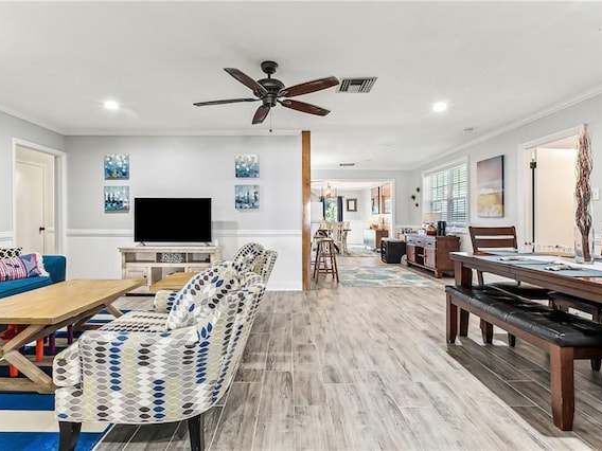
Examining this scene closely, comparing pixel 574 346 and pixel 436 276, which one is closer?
pixel 574 346

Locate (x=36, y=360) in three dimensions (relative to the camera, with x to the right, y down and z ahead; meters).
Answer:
(-1.92, 0.98, 2.59)

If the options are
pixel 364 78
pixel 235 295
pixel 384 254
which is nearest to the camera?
pixel 235 295

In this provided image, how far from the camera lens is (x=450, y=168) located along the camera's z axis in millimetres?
7242

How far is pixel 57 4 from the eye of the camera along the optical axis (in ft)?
7.50

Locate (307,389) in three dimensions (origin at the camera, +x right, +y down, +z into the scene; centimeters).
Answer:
(5, 106, 225)

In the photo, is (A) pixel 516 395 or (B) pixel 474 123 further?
(B) pixel 474 123

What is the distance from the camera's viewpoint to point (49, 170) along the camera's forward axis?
660 centimetres

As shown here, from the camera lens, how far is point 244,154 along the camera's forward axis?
5.51 meters

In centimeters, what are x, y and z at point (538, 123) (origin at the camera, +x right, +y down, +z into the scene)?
(315, -135, 451)

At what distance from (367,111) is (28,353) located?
4.27m

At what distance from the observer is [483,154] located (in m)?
5.86

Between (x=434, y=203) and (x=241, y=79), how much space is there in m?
6.78

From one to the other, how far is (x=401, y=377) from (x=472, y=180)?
4.98 meters

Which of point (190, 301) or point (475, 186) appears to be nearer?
point (190, 301)

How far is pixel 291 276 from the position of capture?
5498 millimetres

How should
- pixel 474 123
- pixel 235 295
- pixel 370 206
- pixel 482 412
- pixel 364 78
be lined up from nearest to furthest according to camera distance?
pixel 235 295 < pixel 482 412 < pixel 364 78 < pixel 474 123 < pixel 370 206

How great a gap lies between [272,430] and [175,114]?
4110 millimetres

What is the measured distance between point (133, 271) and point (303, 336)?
3175 millimetres

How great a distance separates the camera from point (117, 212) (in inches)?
220

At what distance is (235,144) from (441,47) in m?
3.50

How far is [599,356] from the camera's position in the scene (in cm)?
173

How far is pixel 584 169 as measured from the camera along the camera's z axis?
227cm
